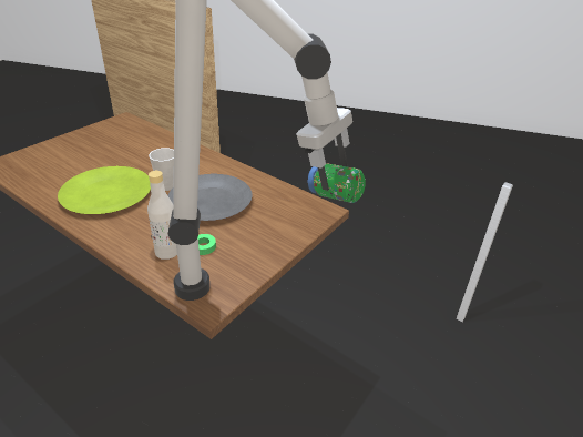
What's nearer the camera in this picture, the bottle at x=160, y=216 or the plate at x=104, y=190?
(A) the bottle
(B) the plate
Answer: A
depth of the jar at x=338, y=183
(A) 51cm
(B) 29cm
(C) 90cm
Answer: C
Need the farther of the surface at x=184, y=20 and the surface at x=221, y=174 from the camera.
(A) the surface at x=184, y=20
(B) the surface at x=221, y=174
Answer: B
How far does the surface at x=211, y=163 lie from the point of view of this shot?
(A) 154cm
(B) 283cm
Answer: A
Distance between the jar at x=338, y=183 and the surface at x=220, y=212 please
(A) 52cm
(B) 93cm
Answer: A
